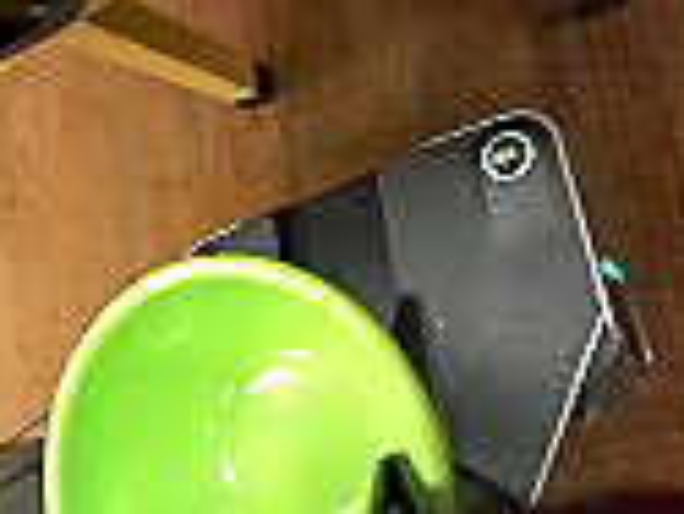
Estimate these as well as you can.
- Depth of the yellow table leg located at <172, 57> from the viewer?
Options: 137 centimeters | 86 centimeters
- 86 centimeters
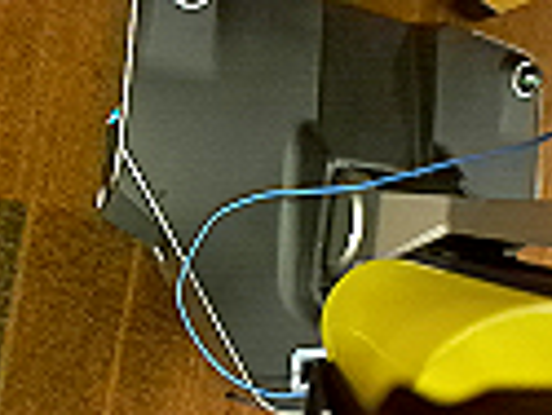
- Depth of the spot at pixel <170, 373> from the viewer?
Options: 158 centimeters | 77 centimeters
- 77 centimeters
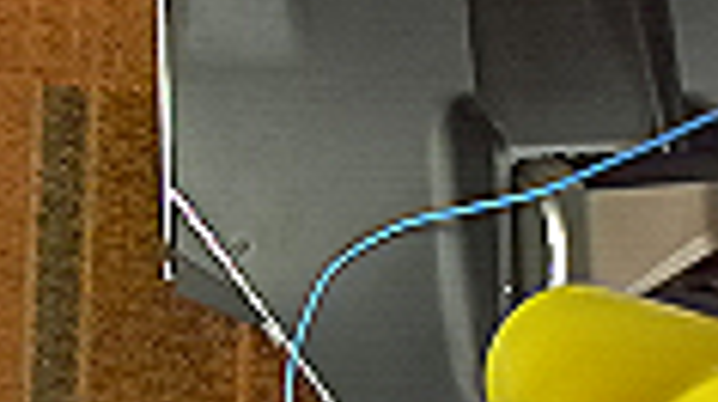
- Depth of the yellow bowl located at <696, 392> from the viewer?
Options: 5 centimeters | 3 centimeters | 10 centimeters | 1 centimeter
- 10 centimeters
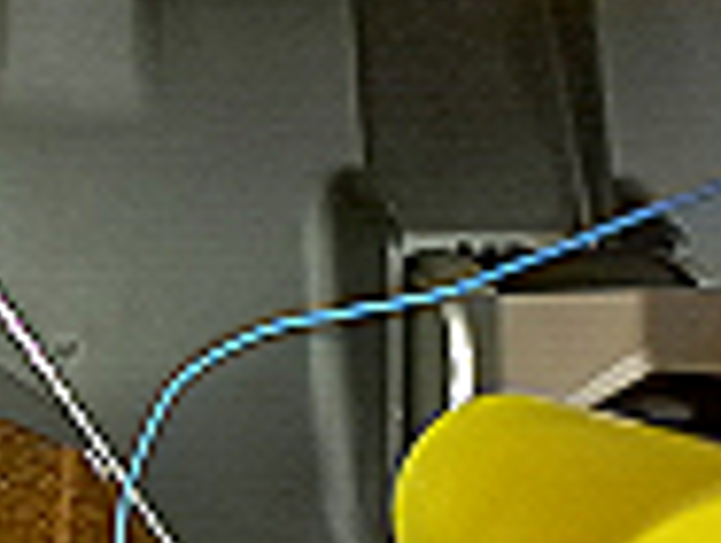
- Depth of the spot at pixel <484, 321> from the viewer?
Options: 165 centimeters | 16 centimeters | 34 centimeters | 75 centimeters
- 34 centimeters
